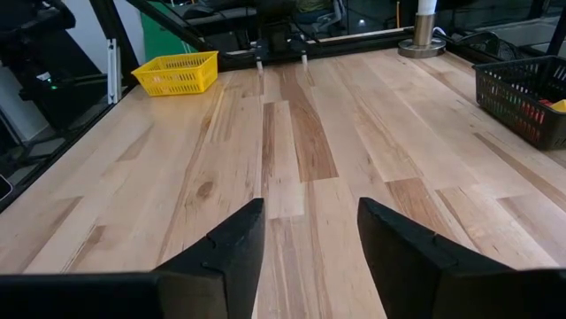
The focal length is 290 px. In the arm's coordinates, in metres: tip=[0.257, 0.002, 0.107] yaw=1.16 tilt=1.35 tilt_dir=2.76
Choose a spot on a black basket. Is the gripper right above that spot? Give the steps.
Black basket: pixel (504, 83)
Where the gripper would land: below the image
Offset right in the image ~ 0.244 m
Offset up in the image ~ 0.257 m
Image right, in the arm's axes = (cos(yaw), sin(yaw)) = (cos(1.16), sin(1.16)) = (0.399, 0.917)
Image up, in the arm's axes = (-sin(yaw), cos(yaw)) = (-0.917, 0.399)
Move = offset right * image right + offset up * image up = 0.244 * (0.399, 0.917) + 0.257 * (-0.917, 0.399) = (-0.138, 0.326) m
New position = tip + move = (0.257, 0.002) + (-0.138, 0.326) = (0.119, 0.328) m
Length of the move = sqrt((-0.138)**2 + 0.326**2) = 0.354 m
Lined up (within 0.02 m)? 0.354 >= 0.02, so no
